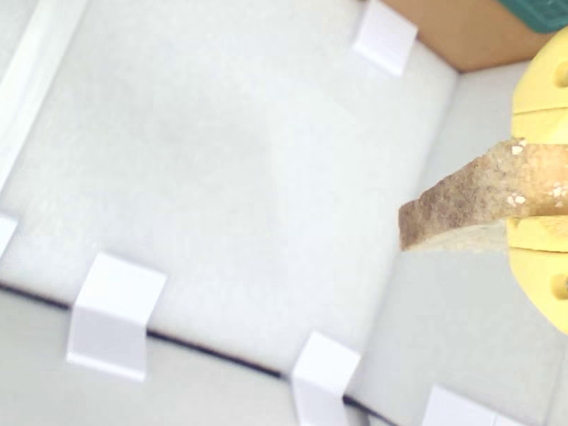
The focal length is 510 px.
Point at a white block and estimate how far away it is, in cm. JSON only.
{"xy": [385, 38], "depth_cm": 57.9}
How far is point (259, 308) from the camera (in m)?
0.549
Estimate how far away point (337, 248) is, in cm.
57.5
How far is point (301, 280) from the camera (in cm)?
56.3
